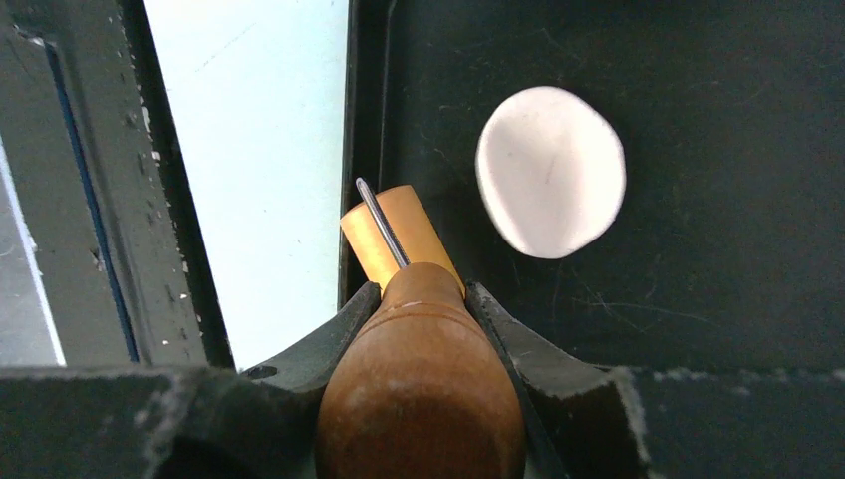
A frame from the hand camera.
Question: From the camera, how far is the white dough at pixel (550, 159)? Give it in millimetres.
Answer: Looks like 224 millimetres.

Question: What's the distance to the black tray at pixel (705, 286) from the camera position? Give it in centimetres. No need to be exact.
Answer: I'd estimate 23 centimetres.

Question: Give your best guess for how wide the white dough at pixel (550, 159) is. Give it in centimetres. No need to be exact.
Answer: Somewhere near 8 centimetres.

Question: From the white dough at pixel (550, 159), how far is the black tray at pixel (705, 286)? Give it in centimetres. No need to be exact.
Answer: Straight line: 11 centimetres.

